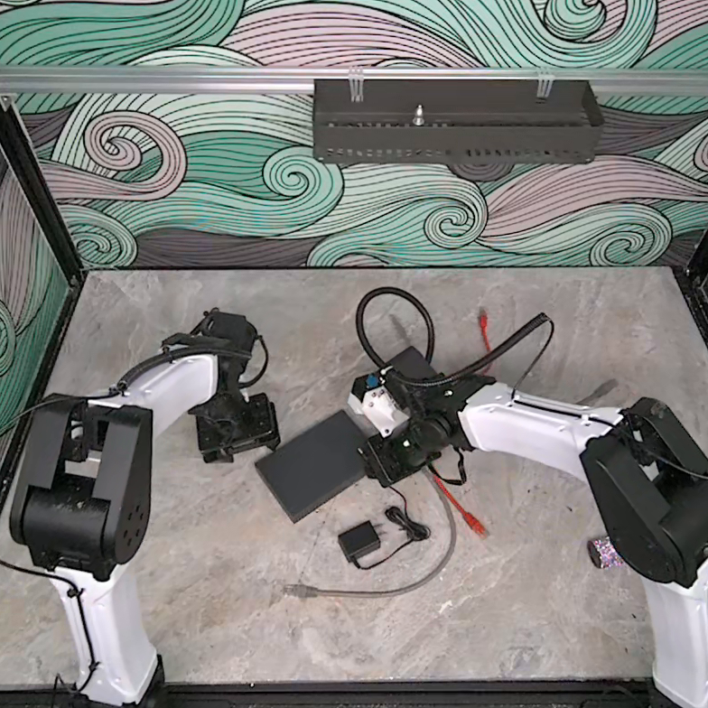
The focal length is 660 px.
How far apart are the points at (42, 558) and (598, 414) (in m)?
0.48
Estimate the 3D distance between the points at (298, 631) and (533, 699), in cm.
29.5
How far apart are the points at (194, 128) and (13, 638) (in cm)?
77.5
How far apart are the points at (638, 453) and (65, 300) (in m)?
1.08
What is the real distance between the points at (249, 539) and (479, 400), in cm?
40.6
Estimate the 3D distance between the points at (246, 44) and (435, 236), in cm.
49.0
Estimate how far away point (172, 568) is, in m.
0.88
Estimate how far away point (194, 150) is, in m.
1.09
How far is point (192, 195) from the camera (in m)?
1.17
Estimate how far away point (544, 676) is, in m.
0.81
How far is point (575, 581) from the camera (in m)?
0.87
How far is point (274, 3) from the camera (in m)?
0.92
